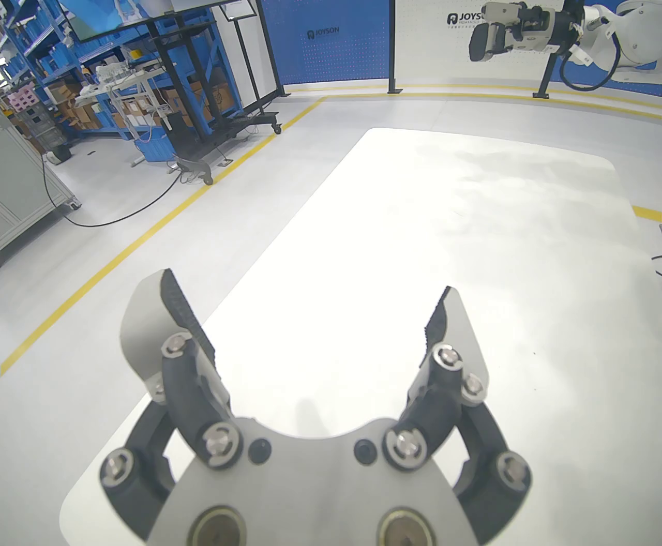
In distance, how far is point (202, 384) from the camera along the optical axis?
74mm

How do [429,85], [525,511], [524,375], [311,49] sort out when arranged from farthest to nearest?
[311,49], [429,85], [524,375], [525,511]

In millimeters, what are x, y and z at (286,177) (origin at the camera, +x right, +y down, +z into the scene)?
(-229, -758, 1868)

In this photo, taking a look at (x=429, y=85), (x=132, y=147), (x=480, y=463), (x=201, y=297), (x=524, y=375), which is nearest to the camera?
(x=480, y=463)

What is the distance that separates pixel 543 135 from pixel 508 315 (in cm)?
227.3

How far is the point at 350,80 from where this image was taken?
112.70 inches

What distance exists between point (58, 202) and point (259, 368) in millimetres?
2848

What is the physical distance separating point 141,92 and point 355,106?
6.698ft

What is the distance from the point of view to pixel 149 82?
208.2 centimetres

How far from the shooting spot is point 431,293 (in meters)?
0.35

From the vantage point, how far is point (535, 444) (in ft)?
0.73

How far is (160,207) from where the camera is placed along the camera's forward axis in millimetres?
1897

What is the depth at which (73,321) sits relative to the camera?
4.154 ft

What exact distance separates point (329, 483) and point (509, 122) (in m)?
2.72

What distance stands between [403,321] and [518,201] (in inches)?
14.01

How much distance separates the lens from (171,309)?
0.09 meters

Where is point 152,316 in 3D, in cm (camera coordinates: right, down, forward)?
(-6.1, 1.4, 9.0)

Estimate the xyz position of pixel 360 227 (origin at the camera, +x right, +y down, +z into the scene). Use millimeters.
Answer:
(82, -94, 460)

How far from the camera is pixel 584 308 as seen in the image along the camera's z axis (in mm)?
304

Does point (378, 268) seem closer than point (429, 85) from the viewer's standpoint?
Yes

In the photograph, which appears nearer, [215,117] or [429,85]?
[215,117]

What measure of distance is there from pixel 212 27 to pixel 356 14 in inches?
56.81

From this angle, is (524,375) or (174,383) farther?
(524,375)
